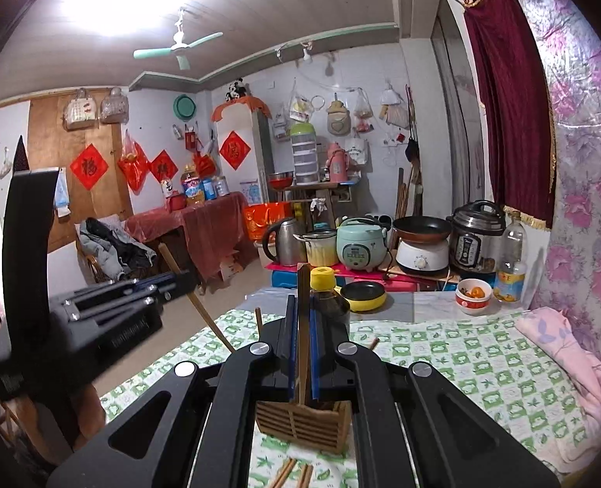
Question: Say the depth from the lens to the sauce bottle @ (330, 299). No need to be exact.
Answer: Looks like 31 cm.

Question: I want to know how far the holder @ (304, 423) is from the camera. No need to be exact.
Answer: Looks like 26 cm.

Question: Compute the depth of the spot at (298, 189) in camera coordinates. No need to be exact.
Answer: Its depth is about 224 cm.

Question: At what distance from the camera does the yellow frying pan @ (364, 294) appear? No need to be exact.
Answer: 71 cm, roughly.

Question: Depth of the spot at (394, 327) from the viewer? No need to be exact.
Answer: 58 cm or so.

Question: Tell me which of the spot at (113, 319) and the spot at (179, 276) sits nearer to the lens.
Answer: That would be the spot at (113, 319).

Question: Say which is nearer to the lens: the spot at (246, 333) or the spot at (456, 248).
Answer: I'd say the spot at (246, 333).

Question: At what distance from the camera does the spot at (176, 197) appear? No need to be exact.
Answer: Estimated at 161 cm.

